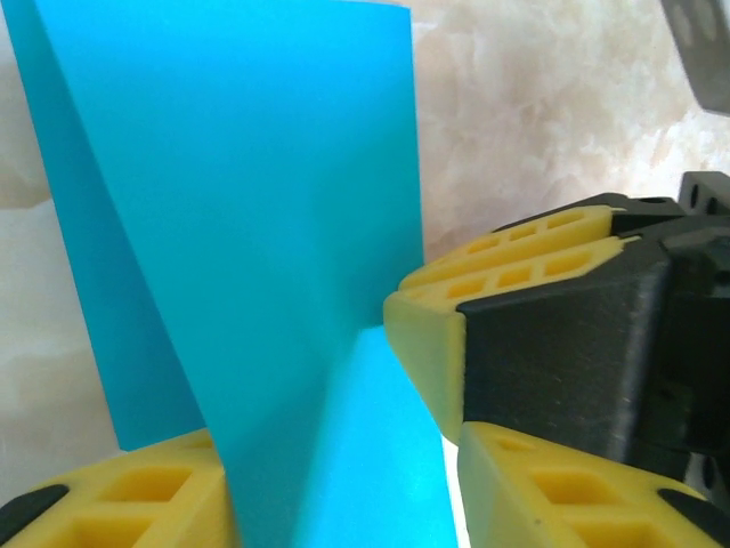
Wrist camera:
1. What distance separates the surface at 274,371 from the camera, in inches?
4.0 in, roughly.
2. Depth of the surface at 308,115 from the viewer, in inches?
It's roughly 4.3 in from the lens.
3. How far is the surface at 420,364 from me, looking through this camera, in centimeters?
It's 10.4 cm away.
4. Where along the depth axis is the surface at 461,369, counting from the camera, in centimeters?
I'd say 8.9 cm.
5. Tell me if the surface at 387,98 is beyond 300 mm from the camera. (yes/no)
No.
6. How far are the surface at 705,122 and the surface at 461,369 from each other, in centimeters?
Around 28.6 cm, point to point.
